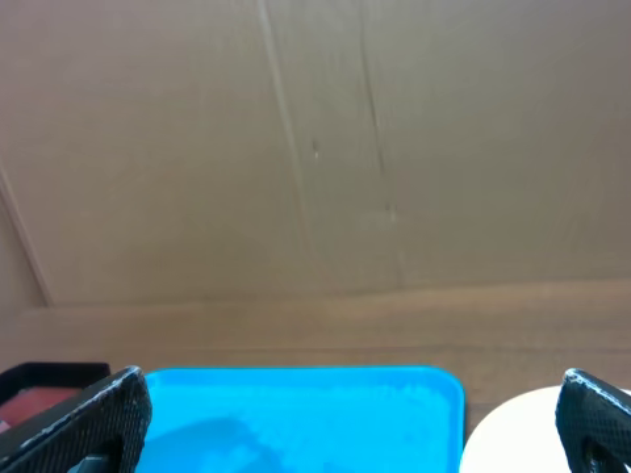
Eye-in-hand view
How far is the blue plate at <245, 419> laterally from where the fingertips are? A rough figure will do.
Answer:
left 0.11 metres
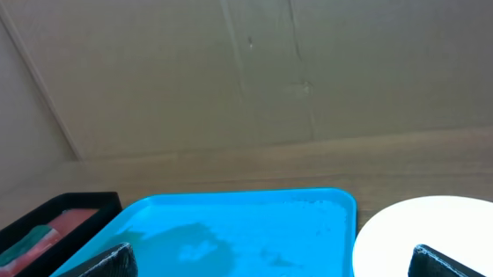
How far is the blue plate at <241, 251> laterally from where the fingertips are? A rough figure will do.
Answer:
left 0.04 metres
